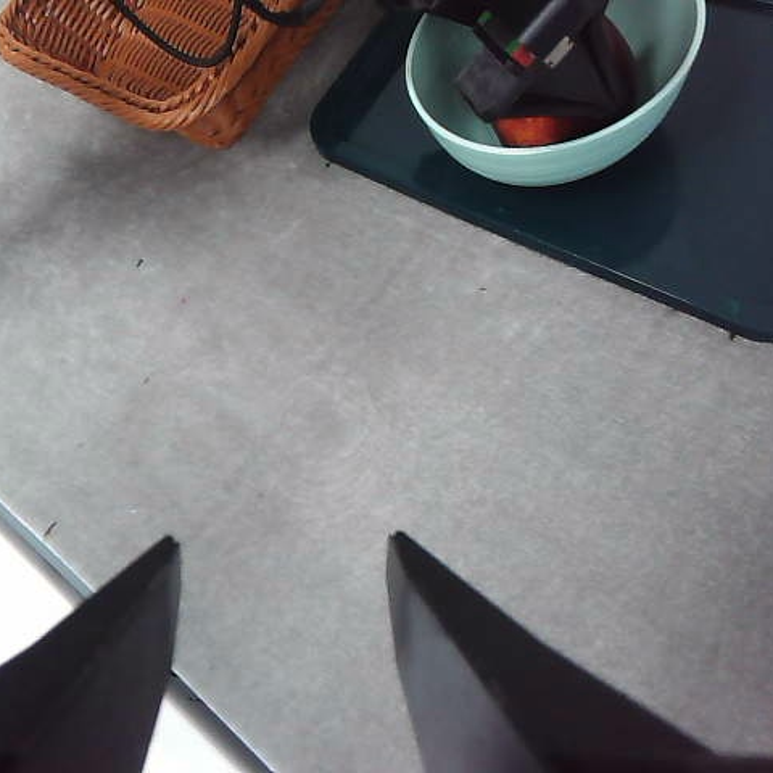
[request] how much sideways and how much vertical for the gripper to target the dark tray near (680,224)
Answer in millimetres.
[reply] right 174 mm and up 22 mm
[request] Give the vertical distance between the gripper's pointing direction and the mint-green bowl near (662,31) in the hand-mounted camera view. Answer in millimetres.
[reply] up 101 mm
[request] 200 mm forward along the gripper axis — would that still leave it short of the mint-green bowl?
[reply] yes
